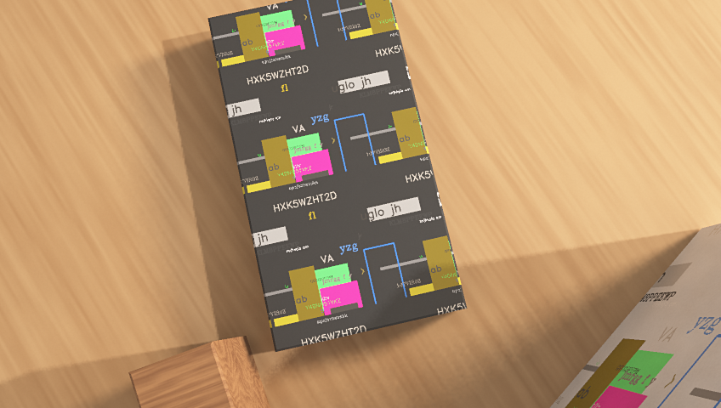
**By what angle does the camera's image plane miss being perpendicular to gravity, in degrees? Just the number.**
9

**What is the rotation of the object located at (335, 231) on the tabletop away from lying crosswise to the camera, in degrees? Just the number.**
77

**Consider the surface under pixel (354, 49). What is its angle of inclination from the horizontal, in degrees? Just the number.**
0

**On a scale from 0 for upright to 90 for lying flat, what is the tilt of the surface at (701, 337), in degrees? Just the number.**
0

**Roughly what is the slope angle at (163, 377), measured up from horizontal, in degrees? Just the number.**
0

